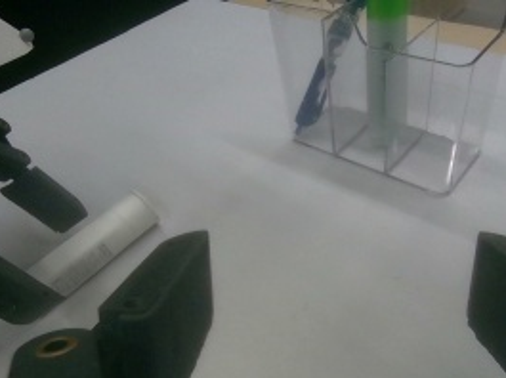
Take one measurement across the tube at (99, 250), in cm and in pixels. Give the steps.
Actual size: about 2.4 cm
Endpoints: (82, 229), (109, 262)
Size in the image = sqrt((109 - 82)^2 + (262 - 229)^2) = 43 px
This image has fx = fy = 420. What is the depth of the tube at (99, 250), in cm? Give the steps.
Depth = focal length * actual size / size in the image = 420 * 2.4 / 43 = 23.4 cm
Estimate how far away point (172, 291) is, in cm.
7.5
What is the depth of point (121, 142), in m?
0.344
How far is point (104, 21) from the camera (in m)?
0.976
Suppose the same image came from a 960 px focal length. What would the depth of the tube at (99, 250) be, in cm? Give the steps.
Depth = focal length * actual size / size in the image = 960 * 2.4 / 43 = 53.6 cm
